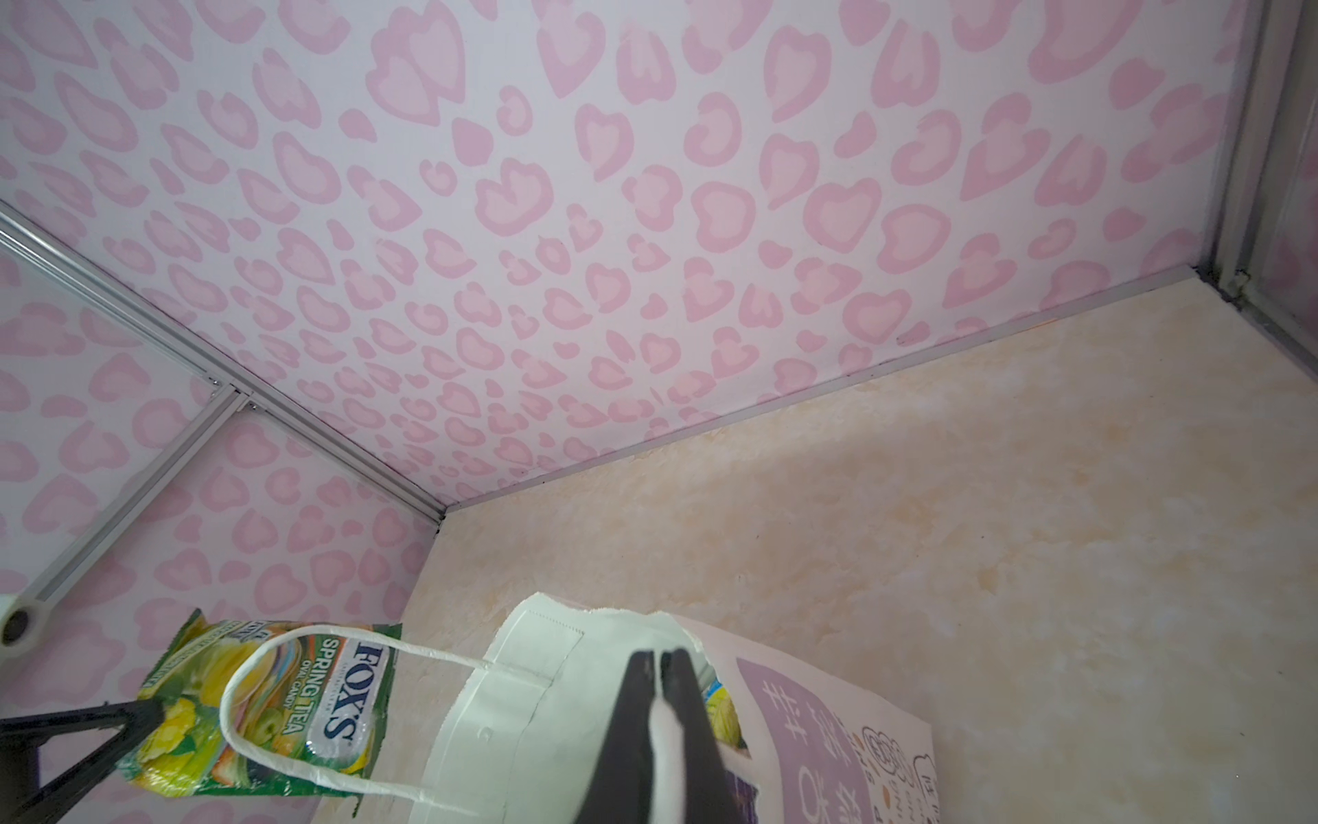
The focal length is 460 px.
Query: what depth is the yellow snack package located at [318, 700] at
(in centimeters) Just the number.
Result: 32.7
